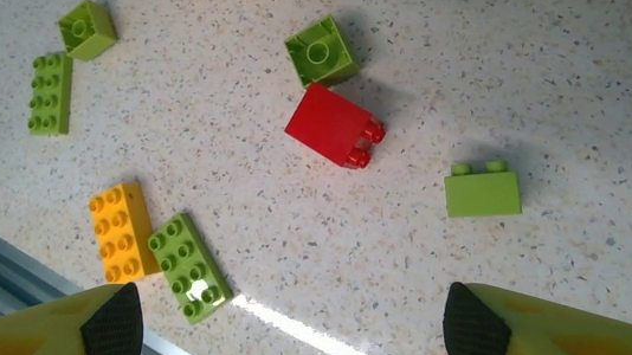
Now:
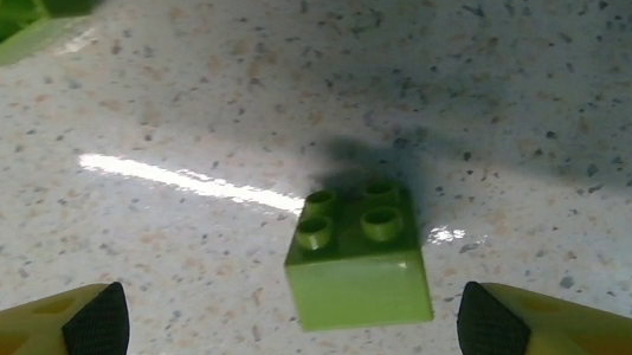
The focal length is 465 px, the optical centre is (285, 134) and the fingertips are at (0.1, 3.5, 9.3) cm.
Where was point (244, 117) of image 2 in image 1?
[423, 126]
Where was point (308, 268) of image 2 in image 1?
[457, 178]
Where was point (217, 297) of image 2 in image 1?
[386, 234]
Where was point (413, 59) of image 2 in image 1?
[518, 103]
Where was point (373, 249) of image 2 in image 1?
[491, 171]
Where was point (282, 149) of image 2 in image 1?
[441, 145]
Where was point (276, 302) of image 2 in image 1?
[423, 240]
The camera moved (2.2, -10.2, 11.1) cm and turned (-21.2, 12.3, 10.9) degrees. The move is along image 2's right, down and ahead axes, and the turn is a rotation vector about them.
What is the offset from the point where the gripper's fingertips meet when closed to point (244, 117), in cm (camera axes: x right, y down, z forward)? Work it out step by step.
In image 1: (423, 126)
Lens distortion: small
Without the rotation = (423, 126) rotated by (21.2, -12.3, -10.9) degrees = (305, -70)
Shift in y = -70 - 117 = -187 px
Pixels from centre = -70 - 134 = -204 px
Depth = (focal length * move down - pixels from centre * move ahead) / shift = (465 * (-10.2) - (-204) * 11.1) / (-187) = (-4743 - (-2264.4)) / (-187) = -2478.6 / (-187) = 13.3 cm
Right of the camera = (x - centre x) * depth / focal length = (244 - 285) * 13.3 / 465 = -1.2 cm
Down from the camera = (y - centre y) * depth / focal length = (117 - 134) * 13.3 / 465 = -0.5 cm
Offset = (right, down, depth) - fingertips = (-1.2, -0.5, 13.3) - (0.1, 3.5, 9.3) = (-1.3, -4.0, 4.0) cm
Between the fingers? no
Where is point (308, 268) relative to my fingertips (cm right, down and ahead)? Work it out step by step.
In image 1: (457, 178)
Lens distortion: small
Without the rotation = (457, 178) rotated by (21.2, -12.3, -10.9) degrees = (344, -19)
Shift in y = -19 - 268 = -287 px
Pixels from centre = -19 - 134 = -153 px
Depth = (focal length * move down - pixels from centre * move ahead) / shift = (465 * (-10.2) - (-153) * 11.1) / (-287) = (-4743 - (-1698.3)) / (-287) = -3044.7 / (-287) = 10.6 cm
Right of the camera = (x - centre x) * depth / focal length = (308 - 285) * 10.6 / 465 = 0.5 cm
Down from the camera = (y - centre y) * depth / focal length = (268 - 134) * 10.6 / 465 = 3.1 cm
Offset = (right, down, depth) - fingertips = (0.5, 3.1, 10.6) - (0.1, 3.5, 9.3) = (0.4, -0.4, 1.3) cm
Between the fingers? maybe
